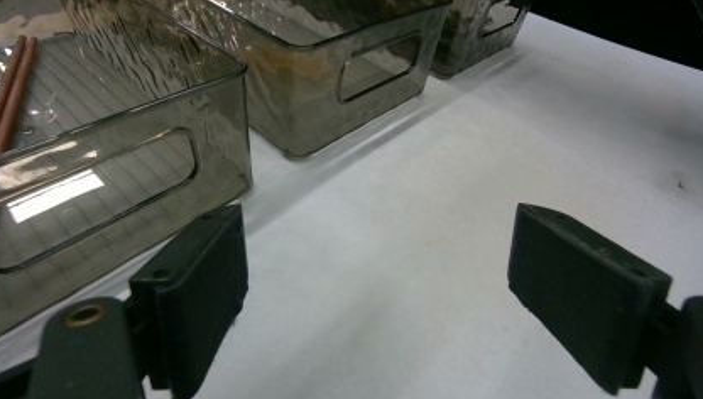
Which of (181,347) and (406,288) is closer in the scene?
(181,347)

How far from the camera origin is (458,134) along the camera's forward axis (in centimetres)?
28.5

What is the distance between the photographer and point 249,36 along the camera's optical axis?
0.657 ft

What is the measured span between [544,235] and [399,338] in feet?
0.329

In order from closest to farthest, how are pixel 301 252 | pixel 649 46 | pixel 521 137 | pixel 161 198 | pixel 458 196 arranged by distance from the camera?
pixel 161 198 < pixel 301 252 < pixel 458 196 < pixel 521 137 < pixel 649 46

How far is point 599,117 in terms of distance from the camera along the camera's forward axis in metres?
0.331

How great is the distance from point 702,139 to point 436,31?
0.867 feet

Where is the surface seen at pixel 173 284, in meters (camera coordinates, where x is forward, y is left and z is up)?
(0.064, 0.031, -0.015)

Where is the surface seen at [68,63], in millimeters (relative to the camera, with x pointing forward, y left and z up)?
(285, 222, 107)

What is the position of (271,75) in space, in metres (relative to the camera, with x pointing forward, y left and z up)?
(0.205, 0.045, 0.070)

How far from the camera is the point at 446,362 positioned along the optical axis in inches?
6.31

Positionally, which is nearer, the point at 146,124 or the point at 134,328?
the point at 134,328

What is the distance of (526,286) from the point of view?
92mm

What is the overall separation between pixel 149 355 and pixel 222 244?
1.00 inches

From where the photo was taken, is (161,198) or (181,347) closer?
(181,347)

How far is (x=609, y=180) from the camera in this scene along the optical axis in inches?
10.53

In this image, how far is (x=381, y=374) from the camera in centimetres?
15.3

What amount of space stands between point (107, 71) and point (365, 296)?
26.6 centimetres

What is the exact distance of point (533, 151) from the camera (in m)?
0.282

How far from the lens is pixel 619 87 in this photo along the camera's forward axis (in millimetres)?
384

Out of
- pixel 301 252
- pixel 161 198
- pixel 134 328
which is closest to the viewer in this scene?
pixel 134 328

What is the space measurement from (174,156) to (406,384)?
18.3 centimetres

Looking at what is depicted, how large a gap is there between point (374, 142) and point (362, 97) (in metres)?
0.034
